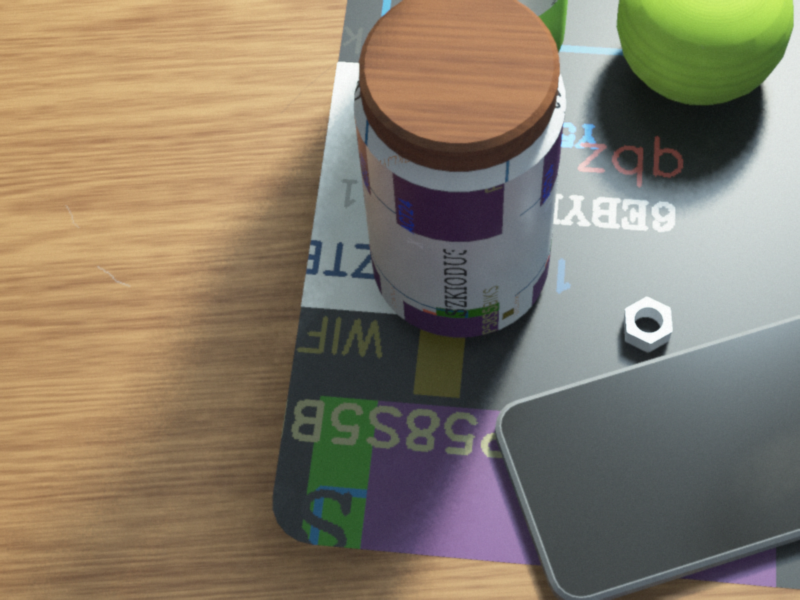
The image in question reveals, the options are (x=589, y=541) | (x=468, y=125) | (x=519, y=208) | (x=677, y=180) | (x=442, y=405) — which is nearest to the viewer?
(x=468, y=125)

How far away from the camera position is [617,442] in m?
0.536

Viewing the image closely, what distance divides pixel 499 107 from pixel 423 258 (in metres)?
0.073

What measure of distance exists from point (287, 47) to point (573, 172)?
5.08 inches

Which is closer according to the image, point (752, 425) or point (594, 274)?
point (752, 425)

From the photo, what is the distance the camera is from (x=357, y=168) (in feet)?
1.969

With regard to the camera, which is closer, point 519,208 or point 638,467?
point 519,208

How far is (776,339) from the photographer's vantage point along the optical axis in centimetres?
55.2

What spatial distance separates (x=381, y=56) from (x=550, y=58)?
51 millimetres

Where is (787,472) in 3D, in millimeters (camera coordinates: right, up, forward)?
(133, -59, 529)

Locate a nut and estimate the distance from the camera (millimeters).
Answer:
(653, 312), 562 millimeters

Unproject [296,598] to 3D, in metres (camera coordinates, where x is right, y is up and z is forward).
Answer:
(-0.035, -0.102, 0.525)

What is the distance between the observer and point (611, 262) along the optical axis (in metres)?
0.577

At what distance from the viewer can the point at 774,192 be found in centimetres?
58.8

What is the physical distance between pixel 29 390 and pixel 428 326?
0.485 feet

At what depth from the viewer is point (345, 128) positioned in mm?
609

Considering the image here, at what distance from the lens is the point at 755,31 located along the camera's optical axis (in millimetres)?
560

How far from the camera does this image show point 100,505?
21.35 inches
